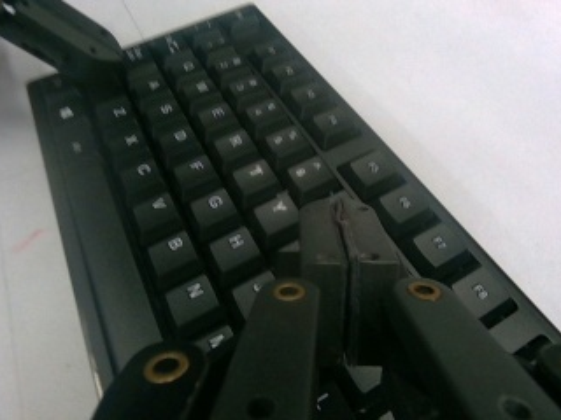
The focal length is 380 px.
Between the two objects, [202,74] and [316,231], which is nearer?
[316,231]

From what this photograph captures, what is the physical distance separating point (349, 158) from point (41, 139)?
0.136 meters

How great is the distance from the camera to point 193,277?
0.414ft

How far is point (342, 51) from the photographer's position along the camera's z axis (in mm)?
219

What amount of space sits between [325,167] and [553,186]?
0.341 ft

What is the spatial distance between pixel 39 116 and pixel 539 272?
225 mm

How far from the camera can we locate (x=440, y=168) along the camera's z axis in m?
0.169

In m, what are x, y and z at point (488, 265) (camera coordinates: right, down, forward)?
(0.067, 0.018, 0.120)

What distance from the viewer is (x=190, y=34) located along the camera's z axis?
201 mm

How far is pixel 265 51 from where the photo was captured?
0.187 m

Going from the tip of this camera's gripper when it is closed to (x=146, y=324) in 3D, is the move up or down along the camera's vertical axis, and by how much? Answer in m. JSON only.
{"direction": "down", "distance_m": 0.027}

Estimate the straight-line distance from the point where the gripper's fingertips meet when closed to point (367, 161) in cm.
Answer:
4.7

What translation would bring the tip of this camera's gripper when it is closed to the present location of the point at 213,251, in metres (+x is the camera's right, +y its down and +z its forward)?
(-0.037, 0.005, 0.017)

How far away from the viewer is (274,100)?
0.555ft

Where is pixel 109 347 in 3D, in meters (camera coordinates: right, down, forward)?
(-0.052, 0.042, 0.119)

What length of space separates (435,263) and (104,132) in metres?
0.143

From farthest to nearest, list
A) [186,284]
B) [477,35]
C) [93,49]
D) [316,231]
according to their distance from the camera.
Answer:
[477,35], [93,49], [186,284], [316,231]

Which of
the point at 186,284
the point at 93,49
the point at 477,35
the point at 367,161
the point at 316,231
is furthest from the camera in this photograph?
the point at 477,35

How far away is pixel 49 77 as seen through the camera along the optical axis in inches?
7.47

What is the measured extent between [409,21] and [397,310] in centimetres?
22.2

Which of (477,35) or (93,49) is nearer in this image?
(93,49)

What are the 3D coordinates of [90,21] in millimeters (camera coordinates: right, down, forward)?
(-87, -87, 179)

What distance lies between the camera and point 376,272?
0.076 meters

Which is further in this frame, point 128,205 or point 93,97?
point 93,97

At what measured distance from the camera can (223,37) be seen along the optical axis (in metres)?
0.199

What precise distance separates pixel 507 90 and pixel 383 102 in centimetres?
6.8

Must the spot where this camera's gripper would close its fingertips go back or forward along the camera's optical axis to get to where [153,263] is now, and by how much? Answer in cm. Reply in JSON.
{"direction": "forward", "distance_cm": 1.8}
